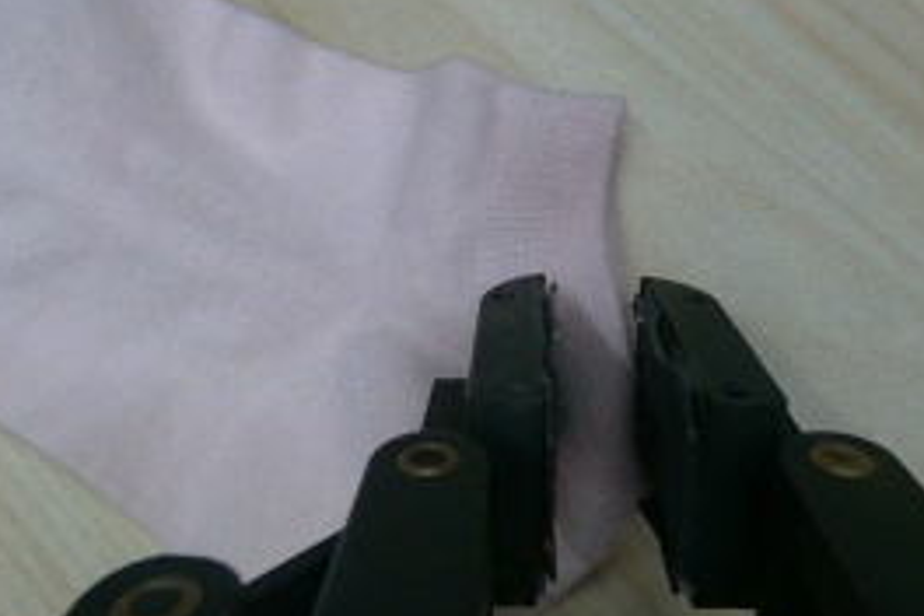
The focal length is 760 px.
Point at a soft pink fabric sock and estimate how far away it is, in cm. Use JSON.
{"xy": [155, 222], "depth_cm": 11.9}
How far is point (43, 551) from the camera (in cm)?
11.0
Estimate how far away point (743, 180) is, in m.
0.121
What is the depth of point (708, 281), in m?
0.118
